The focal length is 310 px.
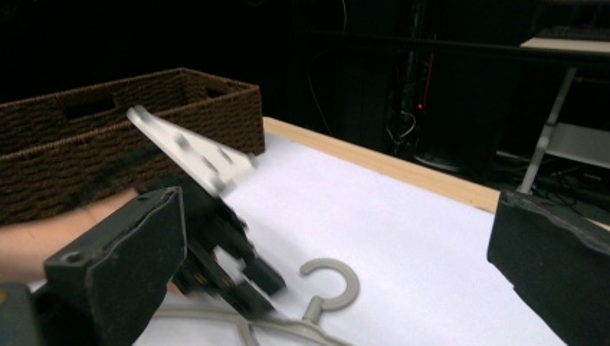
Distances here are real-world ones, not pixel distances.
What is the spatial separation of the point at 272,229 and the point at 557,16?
159.0cm

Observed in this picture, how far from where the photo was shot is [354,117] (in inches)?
62.90

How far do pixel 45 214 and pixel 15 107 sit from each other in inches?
10.01

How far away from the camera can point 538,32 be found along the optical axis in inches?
46.72

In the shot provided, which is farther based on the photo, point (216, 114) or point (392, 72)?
point (392, 72)

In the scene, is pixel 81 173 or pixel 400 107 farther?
pixel 400 107

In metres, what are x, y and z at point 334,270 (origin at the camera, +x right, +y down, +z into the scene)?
(0.033, 0.101, 0.329)

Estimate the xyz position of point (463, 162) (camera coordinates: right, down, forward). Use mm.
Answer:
(815, -61, 1582)

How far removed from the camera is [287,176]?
49.6cm

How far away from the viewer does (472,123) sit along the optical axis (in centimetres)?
145.9

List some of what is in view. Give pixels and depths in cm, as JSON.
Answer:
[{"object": "dark brown woven rectangular basket", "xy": [87, 152], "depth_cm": 36.3}]

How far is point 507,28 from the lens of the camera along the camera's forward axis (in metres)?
1.20

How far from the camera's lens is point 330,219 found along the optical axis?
40.1 cm

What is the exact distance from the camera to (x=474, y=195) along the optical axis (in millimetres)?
466

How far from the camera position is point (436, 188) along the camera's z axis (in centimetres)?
48.7

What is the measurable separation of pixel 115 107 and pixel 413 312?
61.1 centimetres

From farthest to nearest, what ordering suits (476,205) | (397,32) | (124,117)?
1. (397,32)
2. (124,117)
3. (476,205)

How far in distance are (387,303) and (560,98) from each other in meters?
1.47
